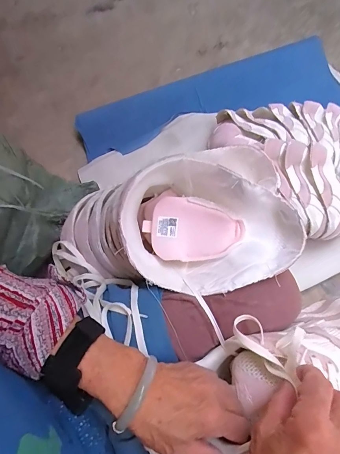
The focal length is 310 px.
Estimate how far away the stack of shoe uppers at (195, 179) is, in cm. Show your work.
Edge pixels: (62, 229), (306, 231)
Real span ≈ 30.4 cm
Span in the image = sqrt((306 - 62)^2 + (231 - 229)^2) = 244 px
Distance = focal length * real span / span in the image = 310 * 30.4 / 244 = 38.6 cm
